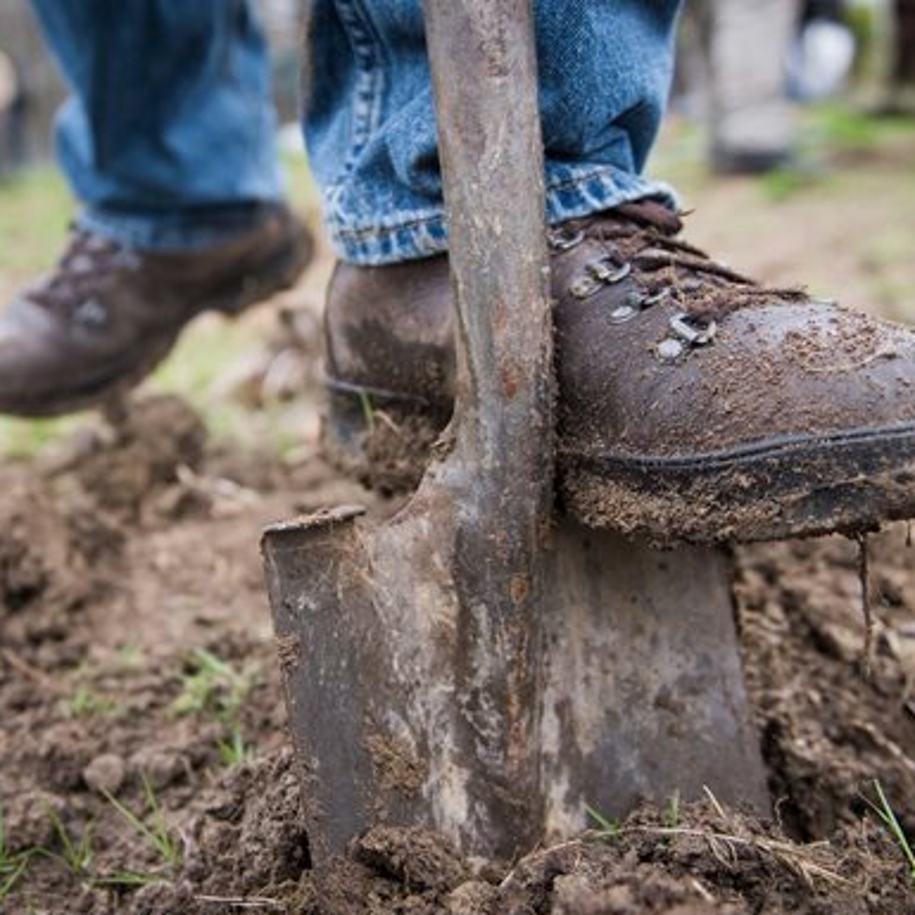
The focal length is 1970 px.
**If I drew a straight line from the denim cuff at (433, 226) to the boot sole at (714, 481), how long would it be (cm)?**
18.2

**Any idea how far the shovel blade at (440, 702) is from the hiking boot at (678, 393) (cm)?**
16.3

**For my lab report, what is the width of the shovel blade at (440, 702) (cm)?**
19.3

